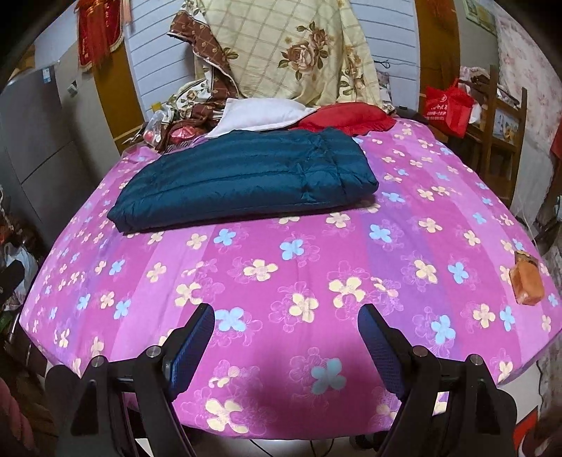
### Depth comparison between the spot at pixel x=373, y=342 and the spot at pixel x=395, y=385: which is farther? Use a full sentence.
Between the spot at pixel x=373, y=342 and the spot at pixel x=395, y=385, the object deeper in the scene is the spot at pixel x=373, y=342.

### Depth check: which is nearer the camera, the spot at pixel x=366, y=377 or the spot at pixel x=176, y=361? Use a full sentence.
Looking at the spot at pixel x=366, y=377 and the spot at pixel x=176, y=361, the camera sits closer to the spot at pixel x=176, y=361.

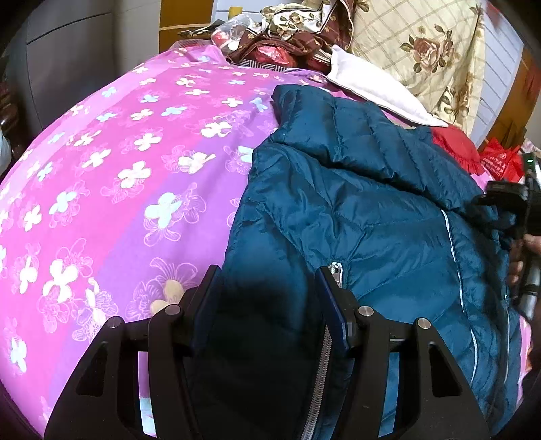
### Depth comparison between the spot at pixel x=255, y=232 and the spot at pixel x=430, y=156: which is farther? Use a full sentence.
Between the spot at pixel x=255, y=232 and the spot at pixel x=430, y=156, the object deeper in the scene is the spot at pixel x=430, y=156.

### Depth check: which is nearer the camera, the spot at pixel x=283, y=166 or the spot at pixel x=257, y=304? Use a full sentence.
Looking at the spot at pixel x=283, y=166 and the spot at pixel x=257, y=304, the camera sits closer to the spot at pixel x=257, y=304.

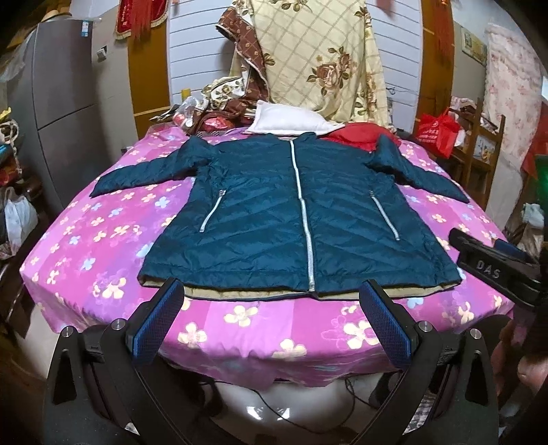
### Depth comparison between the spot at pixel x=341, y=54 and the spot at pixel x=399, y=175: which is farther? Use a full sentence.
Between the spot at pixel x=341, y=54 and the spot at pixel x=399, y=175, the object deeper in the scene is the spot at pixel x=341, y=54.

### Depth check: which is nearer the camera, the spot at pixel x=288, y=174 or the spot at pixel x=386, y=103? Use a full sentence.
Looking at the spot at pixel x=288, y=174 and the spot at pixel x=386, y=103, the camera sits closer to the spot at pixel x=288, y=174.

